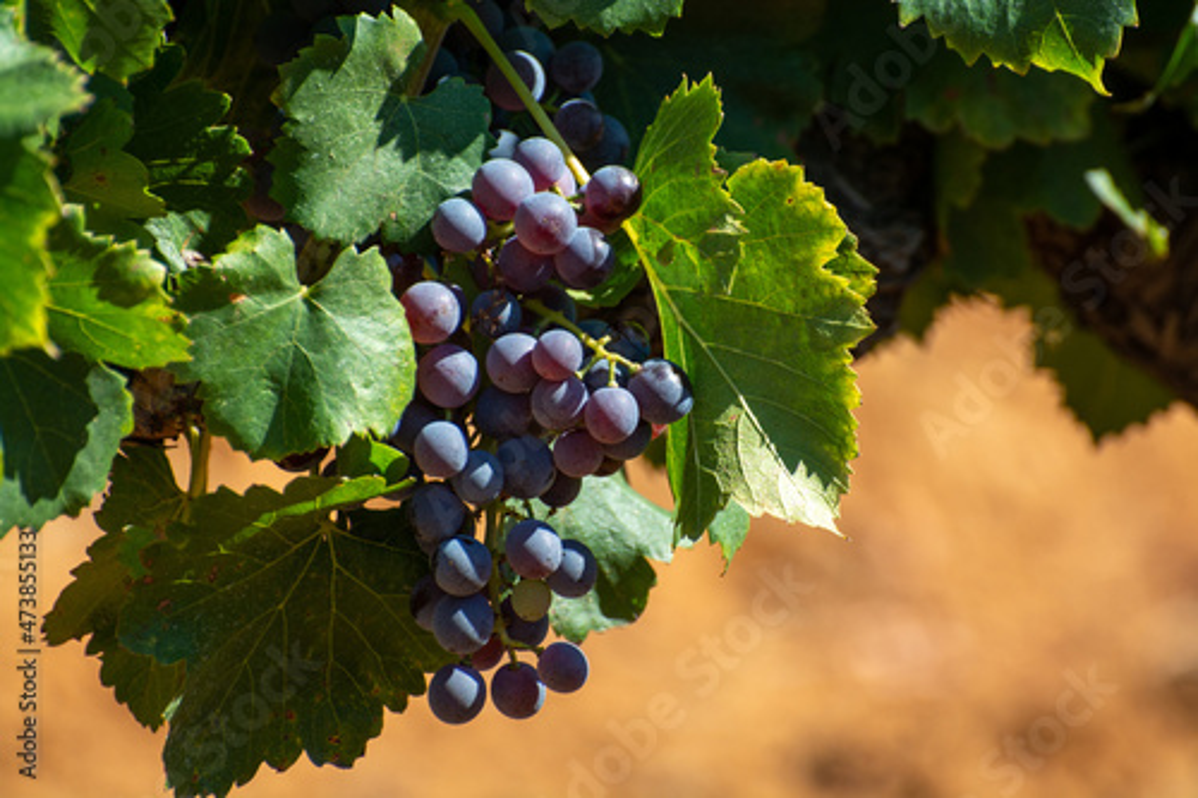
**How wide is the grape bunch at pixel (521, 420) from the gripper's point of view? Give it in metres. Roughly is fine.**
Just about 0.07 m.

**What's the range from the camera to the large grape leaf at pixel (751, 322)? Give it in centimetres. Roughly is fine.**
It's roughly 52 cm from the lens.

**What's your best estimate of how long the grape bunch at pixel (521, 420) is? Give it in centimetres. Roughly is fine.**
It measures roughly 15 cm.

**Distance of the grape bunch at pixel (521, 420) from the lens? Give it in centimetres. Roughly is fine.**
The depth is 52 cm.

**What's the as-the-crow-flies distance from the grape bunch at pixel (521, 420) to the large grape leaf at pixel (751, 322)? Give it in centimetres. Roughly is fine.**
They're about 7 cm apart.

